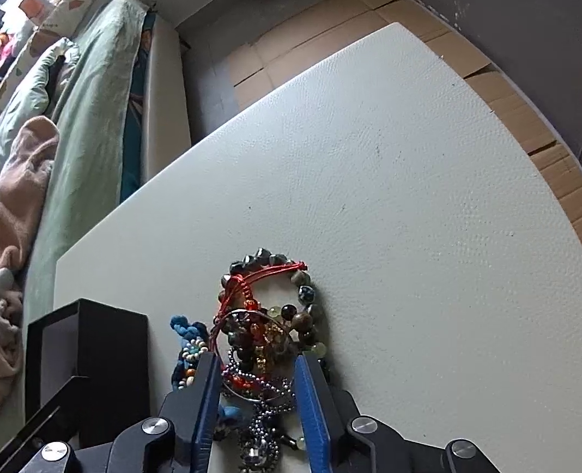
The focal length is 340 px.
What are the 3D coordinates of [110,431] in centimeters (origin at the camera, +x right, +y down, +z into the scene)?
(-11.1, 12.1, 16.2)

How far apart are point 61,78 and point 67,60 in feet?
0.304

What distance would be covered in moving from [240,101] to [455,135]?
972mm

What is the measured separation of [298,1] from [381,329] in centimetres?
137.3

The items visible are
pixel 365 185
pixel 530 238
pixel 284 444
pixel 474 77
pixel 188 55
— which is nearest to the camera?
pixel 530 238

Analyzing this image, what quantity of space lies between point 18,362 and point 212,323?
1.175 feet

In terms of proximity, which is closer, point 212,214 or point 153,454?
point 153,454

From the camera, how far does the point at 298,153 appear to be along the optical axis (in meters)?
0.210

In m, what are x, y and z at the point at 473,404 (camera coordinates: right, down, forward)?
(0.080, 0.067, 0.114)

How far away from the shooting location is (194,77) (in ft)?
4.047

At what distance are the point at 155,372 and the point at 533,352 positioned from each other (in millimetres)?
226

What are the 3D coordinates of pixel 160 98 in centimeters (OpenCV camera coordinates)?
(-34.7, -39.2, 82.7)

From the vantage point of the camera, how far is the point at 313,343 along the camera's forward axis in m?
0.155

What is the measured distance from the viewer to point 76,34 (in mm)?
1143

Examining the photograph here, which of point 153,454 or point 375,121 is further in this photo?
point 375,121

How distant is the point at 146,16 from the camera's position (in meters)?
1.057

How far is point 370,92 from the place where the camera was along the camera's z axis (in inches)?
7.83

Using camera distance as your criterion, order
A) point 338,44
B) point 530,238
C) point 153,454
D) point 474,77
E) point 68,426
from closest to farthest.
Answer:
point 153,454
point 68,426
point 530,238
point 474,77
point 338,44

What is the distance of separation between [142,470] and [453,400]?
0.123 metres

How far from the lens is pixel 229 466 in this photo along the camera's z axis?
15.5 cm

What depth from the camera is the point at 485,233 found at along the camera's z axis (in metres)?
0.137

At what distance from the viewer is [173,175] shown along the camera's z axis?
0.272m
